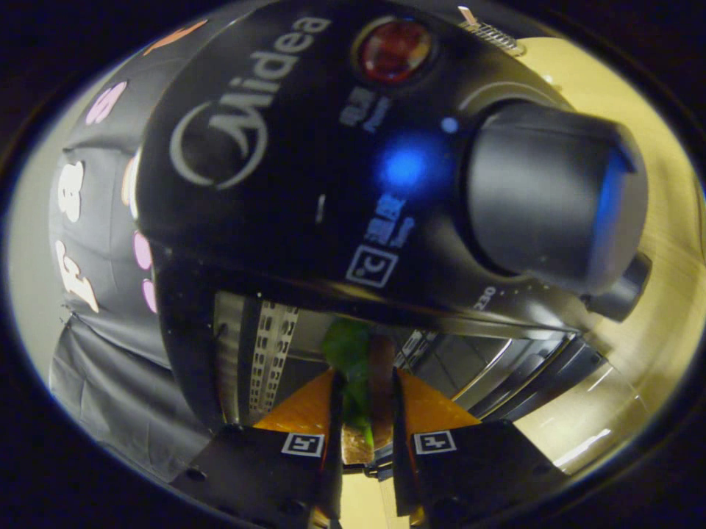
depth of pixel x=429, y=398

The camera is 3.4 inches from pixel x=429, y=398.

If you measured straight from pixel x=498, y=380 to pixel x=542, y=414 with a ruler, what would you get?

I get 1.9 inches.

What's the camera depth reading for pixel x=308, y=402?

The camera is 3.5 inches from pixel x=308, y=402.

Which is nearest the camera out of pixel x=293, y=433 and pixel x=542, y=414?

Pixel x=293, y=433 is closest.

